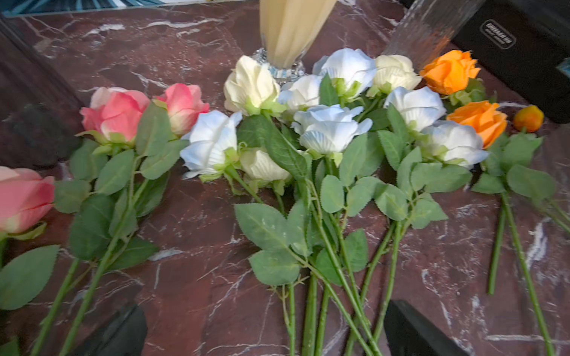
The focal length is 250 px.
Let me know the depth of the surface at (521,23).
~45.6 cm

Let me know the depth of the surface at (145,155).
~26.1 cm

Let me know the depth of the surface at (451,55).
~40.0 cm

Let me know the depth of the surface at (323,267).
~25.0 cm

Let me know the depth of the surface at (236,161).
~28.7 cm

Let me know the depth of the surface at (548,17).
~43.0 cm

What's the camera's distance to the surface at (468,52)?
~40.8 cm

